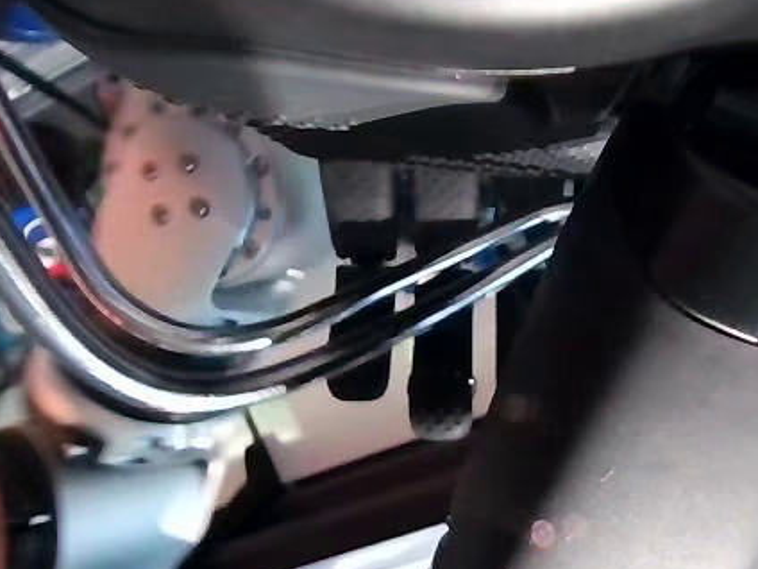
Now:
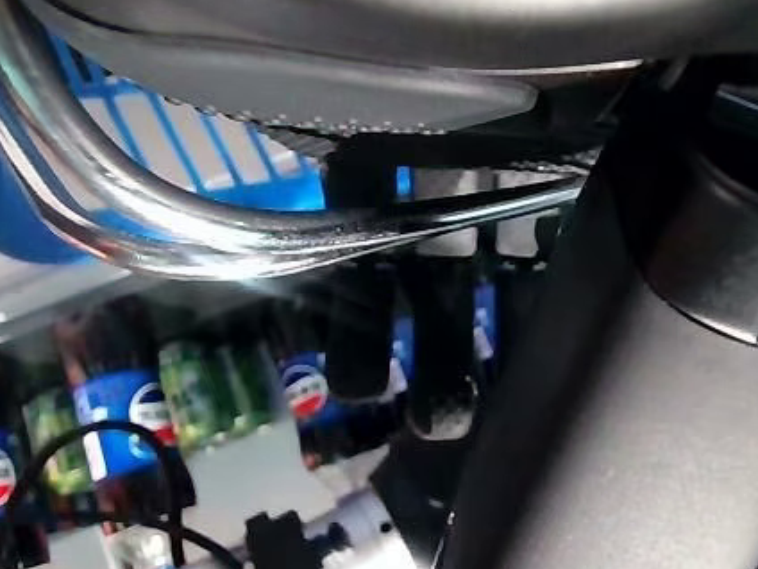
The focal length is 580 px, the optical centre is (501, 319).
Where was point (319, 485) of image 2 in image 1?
hidden
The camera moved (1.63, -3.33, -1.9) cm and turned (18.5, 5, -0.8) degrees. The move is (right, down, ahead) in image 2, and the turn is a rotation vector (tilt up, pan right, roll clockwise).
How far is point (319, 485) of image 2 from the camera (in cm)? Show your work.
In image 1: hidden, so can't triangulate
Estimated depth ≈ 68.5 cm
